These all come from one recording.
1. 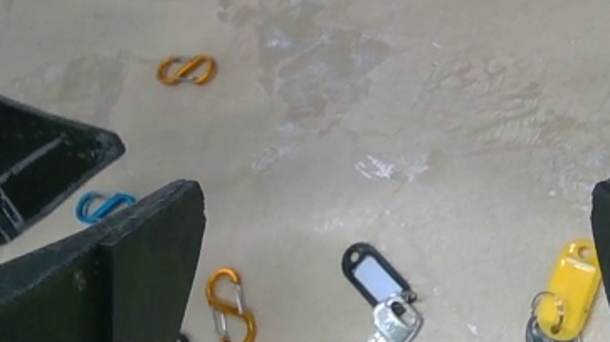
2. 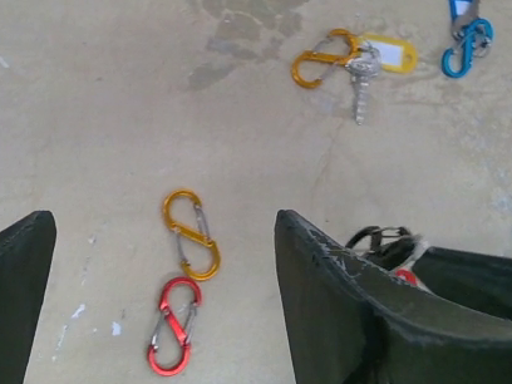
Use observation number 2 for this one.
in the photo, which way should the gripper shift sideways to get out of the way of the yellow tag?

left

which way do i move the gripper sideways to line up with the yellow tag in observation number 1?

right

